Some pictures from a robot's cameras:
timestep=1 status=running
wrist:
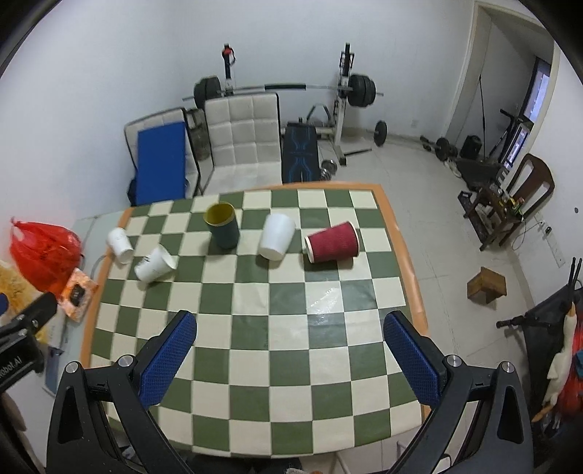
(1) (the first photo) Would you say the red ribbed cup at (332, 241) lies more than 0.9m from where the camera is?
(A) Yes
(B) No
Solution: B
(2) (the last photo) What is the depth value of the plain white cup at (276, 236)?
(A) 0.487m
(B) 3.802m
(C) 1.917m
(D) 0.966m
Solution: A
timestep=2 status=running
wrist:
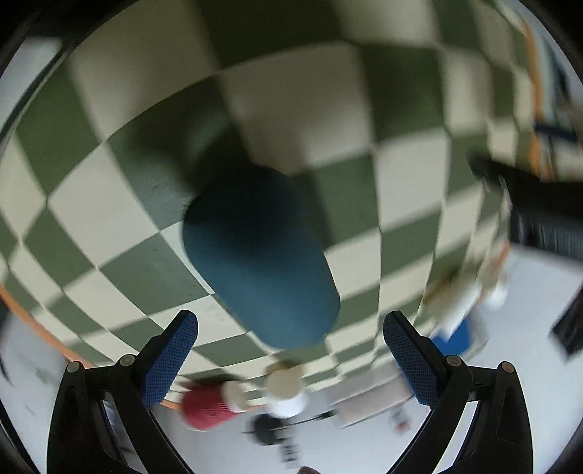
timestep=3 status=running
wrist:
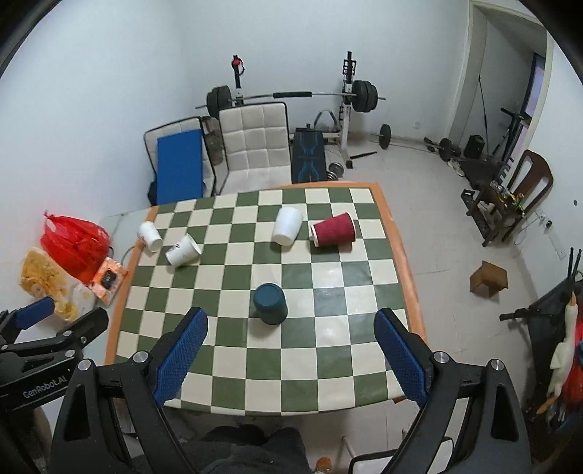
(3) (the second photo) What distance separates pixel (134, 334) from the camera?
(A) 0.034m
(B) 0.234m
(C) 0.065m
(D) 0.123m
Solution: B
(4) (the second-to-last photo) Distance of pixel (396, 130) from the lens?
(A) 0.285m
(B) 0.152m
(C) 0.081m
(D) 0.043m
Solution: B
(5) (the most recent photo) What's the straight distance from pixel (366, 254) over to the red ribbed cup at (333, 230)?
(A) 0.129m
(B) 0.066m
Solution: A
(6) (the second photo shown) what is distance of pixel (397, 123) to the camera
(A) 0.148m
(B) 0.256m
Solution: A
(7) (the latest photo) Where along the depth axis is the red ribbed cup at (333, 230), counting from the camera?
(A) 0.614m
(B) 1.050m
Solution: A
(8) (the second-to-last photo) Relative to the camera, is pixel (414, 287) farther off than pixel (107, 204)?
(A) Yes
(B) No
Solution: A
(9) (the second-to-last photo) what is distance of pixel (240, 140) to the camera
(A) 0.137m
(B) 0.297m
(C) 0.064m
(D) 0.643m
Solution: A
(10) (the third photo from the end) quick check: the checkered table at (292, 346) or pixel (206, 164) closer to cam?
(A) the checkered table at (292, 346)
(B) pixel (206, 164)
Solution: A
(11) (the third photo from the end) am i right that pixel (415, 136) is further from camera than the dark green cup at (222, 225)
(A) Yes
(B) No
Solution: A
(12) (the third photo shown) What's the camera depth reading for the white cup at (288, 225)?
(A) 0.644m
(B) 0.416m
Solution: A
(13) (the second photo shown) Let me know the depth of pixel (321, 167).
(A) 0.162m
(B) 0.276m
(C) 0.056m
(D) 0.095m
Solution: A
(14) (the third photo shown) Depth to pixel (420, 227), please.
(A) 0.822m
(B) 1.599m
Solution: B
